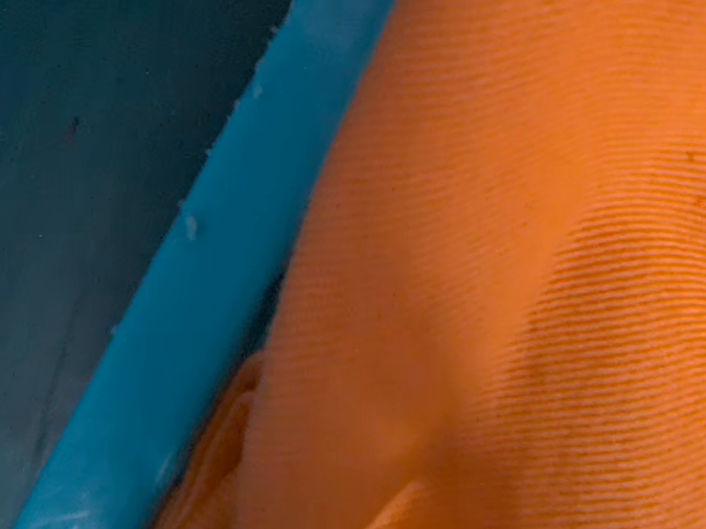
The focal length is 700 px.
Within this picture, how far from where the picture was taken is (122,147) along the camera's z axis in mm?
192

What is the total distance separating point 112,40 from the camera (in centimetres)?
18.4

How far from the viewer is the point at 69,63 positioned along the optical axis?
0.606ft

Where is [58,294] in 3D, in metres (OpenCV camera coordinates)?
(-0.082, 0.006, 0.201)

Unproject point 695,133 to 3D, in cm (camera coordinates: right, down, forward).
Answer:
(4.9, -1.8, 9.8)

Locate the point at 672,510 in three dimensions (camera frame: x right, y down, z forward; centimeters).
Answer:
(4.9, 3.5, 11.4)

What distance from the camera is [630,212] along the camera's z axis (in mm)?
103

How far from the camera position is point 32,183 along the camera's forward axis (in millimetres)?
192

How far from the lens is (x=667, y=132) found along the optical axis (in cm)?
9.7

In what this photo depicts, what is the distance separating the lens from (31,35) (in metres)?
0.18

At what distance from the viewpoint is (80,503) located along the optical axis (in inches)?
4.01

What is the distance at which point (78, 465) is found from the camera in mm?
101
